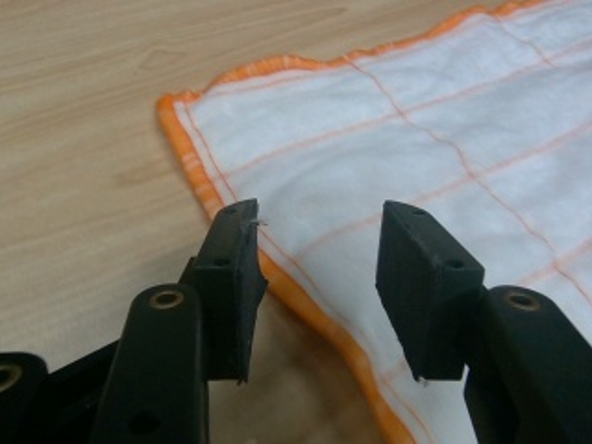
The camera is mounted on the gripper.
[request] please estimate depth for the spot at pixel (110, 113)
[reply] Roughly 0.159 meters
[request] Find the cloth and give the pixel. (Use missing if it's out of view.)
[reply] (465, 119)
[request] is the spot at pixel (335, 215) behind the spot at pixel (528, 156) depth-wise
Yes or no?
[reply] No
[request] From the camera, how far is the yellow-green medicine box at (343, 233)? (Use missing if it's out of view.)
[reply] missing
